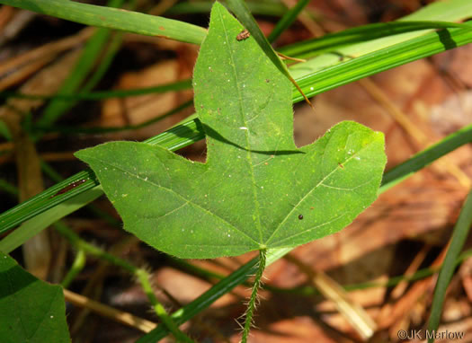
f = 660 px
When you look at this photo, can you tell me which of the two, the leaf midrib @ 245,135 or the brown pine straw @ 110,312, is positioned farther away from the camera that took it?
The brown pine straw.
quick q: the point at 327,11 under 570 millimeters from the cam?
Yes.
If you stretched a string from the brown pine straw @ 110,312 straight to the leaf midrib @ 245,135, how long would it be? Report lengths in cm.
Roughly 8.2 centimeters.
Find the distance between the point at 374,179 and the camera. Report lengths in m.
Roughly 0.151 meters.
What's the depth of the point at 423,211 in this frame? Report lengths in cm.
Roughly 24.4 centimeters.
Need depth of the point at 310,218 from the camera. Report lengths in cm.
Roughly 15.4 centimeters.
